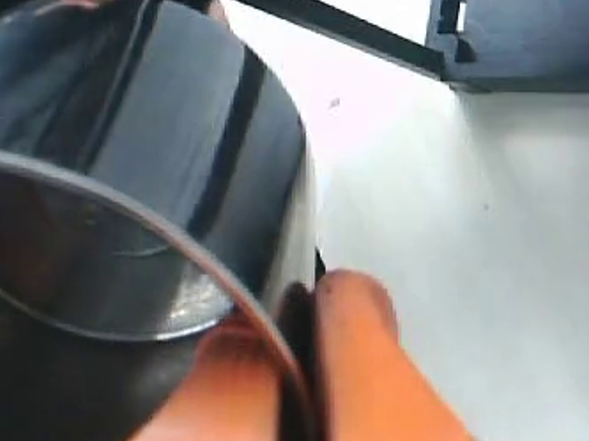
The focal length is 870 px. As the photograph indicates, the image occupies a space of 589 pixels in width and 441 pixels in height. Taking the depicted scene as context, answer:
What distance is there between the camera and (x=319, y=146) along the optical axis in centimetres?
49.1

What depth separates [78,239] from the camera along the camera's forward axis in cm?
16.0

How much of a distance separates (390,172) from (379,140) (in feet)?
0.064

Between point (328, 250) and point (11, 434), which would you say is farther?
point (328, 250)

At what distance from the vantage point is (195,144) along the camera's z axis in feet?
0.347

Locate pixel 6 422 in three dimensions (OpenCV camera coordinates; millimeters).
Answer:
(-48, 33, 153)

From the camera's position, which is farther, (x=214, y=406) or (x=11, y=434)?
(x=11, y=434)

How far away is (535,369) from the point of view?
0.374 m

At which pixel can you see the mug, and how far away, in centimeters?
(80,165), 9.0 centimeters

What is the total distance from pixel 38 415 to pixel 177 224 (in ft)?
0.256

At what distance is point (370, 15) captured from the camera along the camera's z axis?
0.473 metres

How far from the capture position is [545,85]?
1.229ft

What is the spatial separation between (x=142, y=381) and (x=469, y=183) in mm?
274

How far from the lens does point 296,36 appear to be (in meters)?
0.521

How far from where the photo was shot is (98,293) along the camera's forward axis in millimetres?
164

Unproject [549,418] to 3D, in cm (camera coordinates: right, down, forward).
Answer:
(10.3, 7.9, 36.7)

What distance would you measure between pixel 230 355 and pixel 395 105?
0.369 meters

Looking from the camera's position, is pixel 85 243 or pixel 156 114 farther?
pixel 85 243
